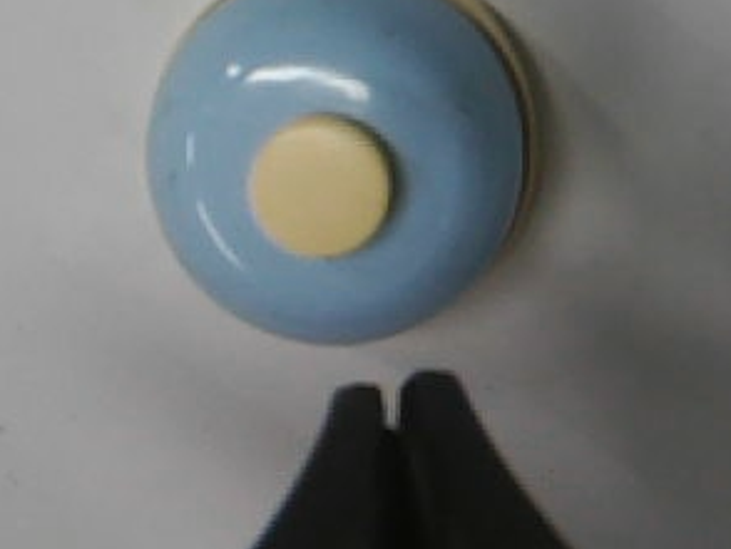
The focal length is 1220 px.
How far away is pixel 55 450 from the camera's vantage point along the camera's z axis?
23.0cm

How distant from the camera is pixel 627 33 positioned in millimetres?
201

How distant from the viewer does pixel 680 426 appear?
0.719 feet

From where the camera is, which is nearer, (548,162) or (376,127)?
(376,127)

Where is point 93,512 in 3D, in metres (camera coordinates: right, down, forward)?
(-0.050, 0.043, 0.233)

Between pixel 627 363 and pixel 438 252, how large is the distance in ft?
0.179

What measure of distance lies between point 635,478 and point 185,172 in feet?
0.327

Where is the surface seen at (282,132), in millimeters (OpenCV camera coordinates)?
(-11, -19, 167)

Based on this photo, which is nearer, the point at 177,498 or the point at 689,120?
the point at 689,120

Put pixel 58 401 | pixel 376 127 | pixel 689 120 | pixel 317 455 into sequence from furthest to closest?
pixel 58 401 > pixel 689 120 > pixel 376 127 > pixel 317 455

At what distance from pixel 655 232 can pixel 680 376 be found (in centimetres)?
2.6

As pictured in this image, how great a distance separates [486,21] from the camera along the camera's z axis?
19.3cm

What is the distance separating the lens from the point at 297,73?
17.1 cm

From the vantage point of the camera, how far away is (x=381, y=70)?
0.172 metres

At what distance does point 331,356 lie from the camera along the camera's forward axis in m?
0.221

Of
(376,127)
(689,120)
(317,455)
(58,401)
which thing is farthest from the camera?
(58,401)

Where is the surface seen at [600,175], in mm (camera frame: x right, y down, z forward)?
(40, -17, 208)

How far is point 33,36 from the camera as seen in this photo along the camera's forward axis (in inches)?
8.22

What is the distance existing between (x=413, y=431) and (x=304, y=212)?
0.070 m

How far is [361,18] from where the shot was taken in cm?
17.4

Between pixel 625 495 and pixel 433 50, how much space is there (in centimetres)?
9.3

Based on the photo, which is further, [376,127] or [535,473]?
[535,473]

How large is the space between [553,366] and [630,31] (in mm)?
60
